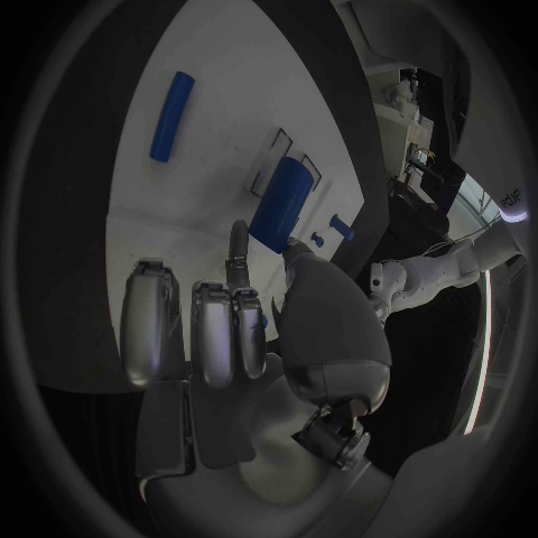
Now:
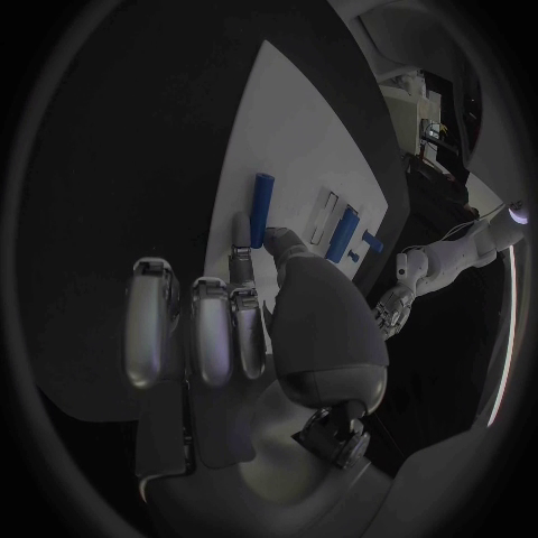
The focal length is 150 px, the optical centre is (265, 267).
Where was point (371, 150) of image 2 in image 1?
[344, 119]
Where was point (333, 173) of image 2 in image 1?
[288, 118]
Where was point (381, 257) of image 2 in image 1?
[354, 262]
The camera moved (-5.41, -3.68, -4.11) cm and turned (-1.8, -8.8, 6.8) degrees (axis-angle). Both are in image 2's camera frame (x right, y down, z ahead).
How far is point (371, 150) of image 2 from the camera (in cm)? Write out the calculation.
Same point in image 1: (344, 119)
Lens distortion: too large to triangulate
Depth ≈ 17.1 cm
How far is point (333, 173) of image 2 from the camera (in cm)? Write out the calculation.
Same point in image 1: (288, 118)
Lens distortion: too large to triangulate
Depth ≈ 15.5 cm
